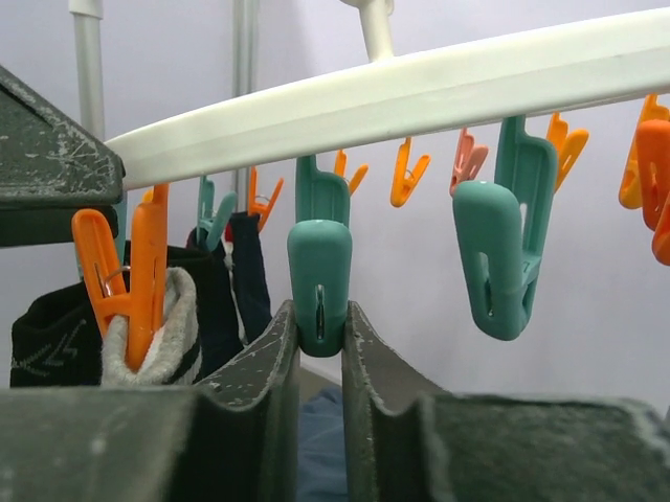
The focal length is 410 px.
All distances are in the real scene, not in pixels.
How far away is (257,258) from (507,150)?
288 millimetres

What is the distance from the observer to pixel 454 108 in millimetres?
91

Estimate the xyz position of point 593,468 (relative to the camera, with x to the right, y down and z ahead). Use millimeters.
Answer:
(20, 16, 31)

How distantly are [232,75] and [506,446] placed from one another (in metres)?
0.80

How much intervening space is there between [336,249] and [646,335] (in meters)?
0.55

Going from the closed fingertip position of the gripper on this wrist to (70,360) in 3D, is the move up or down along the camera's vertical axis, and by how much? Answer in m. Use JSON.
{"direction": "down", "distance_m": 0.027}

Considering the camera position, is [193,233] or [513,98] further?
[193,233]

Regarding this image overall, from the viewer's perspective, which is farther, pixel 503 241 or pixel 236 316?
pixel 236 316

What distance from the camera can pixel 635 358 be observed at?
0.50 m

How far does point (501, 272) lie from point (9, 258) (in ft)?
2.05

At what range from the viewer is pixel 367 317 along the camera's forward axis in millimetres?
713

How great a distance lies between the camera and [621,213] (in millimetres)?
481

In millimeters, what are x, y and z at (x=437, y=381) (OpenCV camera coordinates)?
(165, 205, 661)

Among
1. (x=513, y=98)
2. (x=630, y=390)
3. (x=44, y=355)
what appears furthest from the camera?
(x=630, y=390)

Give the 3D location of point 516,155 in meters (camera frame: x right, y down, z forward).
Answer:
(0.046, -0.025, 0.103)

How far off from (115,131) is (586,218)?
2.128 ft

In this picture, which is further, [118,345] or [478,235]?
[118,345]

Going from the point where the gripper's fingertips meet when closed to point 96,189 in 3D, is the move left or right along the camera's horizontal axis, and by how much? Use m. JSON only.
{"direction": "left", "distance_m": 0.055}

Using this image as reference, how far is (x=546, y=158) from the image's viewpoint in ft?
0.33

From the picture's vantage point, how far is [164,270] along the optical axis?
0.14m

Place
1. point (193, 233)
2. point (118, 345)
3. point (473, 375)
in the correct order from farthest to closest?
point (473, 375) → point (193, 233) → point (118, 345)

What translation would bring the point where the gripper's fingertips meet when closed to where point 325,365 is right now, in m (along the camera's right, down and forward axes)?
(-0.015, 0.192, 0.636)

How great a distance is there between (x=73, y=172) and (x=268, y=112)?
0.05 m

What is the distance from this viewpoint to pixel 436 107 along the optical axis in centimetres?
9.1

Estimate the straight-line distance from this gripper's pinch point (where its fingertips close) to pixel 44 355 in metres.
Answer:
0.12

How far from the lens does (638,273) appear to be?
48.5 centimetres

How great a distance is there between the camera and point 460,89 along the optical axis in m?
0.09
